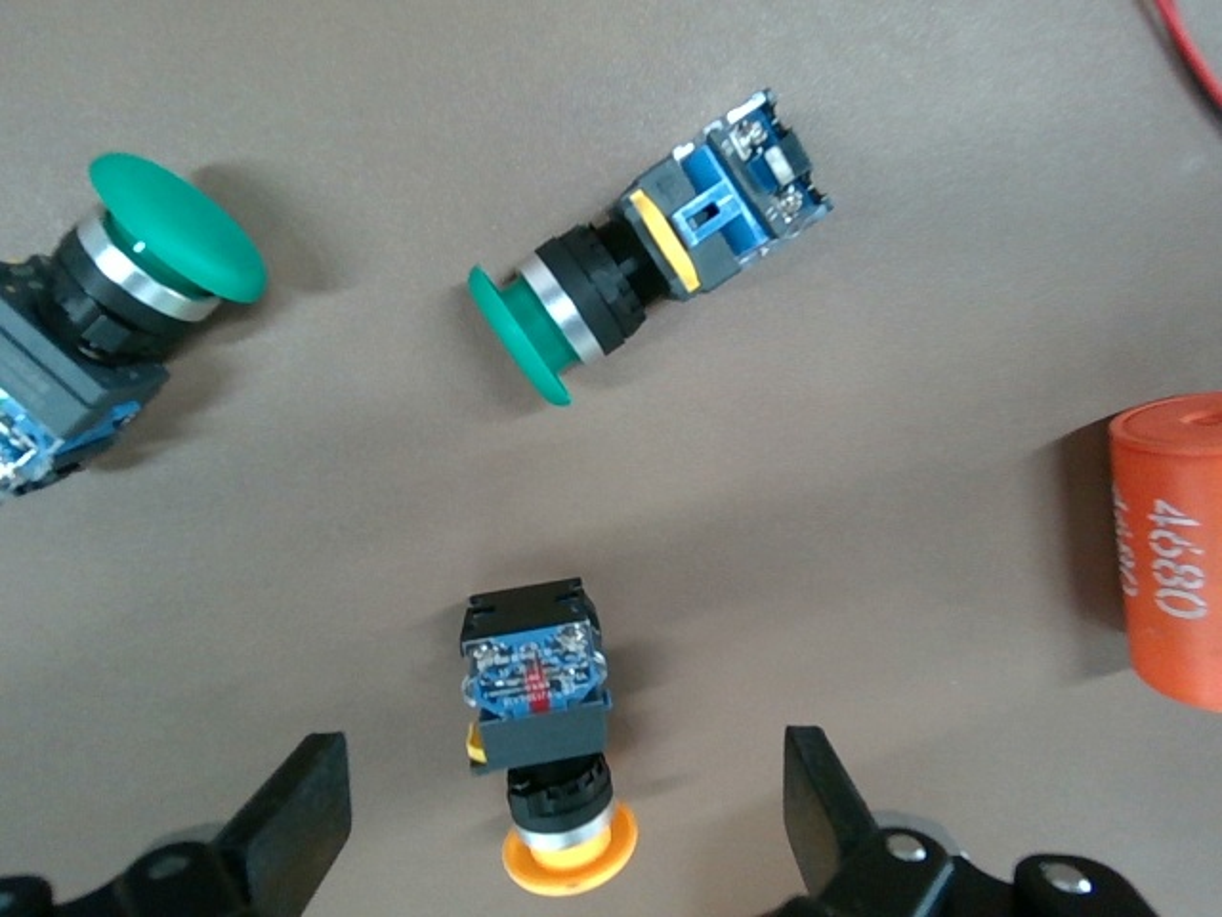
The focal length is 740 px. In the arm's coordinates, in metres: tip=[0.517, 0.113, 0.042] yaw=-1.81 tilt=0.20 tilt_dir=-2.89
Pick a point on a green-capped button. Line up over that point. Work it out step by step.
Green-capped button: pixel (167, 224)
Spot straight below the gripper: (566, 685)
Offset right in the image ≈ -0.078 m
Offset up in the image ≈ 0.114 m
Image right, in the arm's axes = (cos(yaw), sin(yaw)) = (cos(-1.81), sin(-1.81)) = (-0.237, -0.972)
Image up, in the arm's axes = (-sin(yaw), cos(yaw)) = (0.972, -0.237)
Move = offset right × image right + offset up × image up = -0.078 × (-0.237, -0.972) + 0.114 × (0.972, -0.237) = (0.129, 0.049) m
New position = tip + move = (0.517, 0.113) + (0.129, 0.049) = (0.646, 0.162) m
Length of the move = √(0.129² + 0.049²) = 0.138 m
Already lined up (within 0.02 m)? 0.138 ≥ 0.02, so no
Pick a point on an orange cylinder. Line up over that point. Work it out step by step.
Orange cylinder: pixel (1165, 440)
Spot straight below the gripper: (566, 685)
Offset right in the image ≈ 0.162 m
Offset up in the image ≈ 0.055 m
Image right, in the arm's axes = (cos(yaw), sin(yaw)) = (cos(-1.81), sin(-1.81)) = (-0.237, -0.972)
Image up, in the arm's axes = (-sin(yaw), cos(yaw)) = (0.972, -0.237)
Move = offset right × image right + offset up × image up = 0.162 × (-0.237, -0.972) + 0.055 × (0.972, -0.237) = (0.015, -0.170) m
New position = tip + move = (0.517, 0.113) + (0.015, -0.170) = (0.532, -0.057) m
Length of the move = √(0.015² + (-0.170)²) = 0.171 m
Already lined up (within 0.02 m)? 0.171 ≥ 0.02, so no
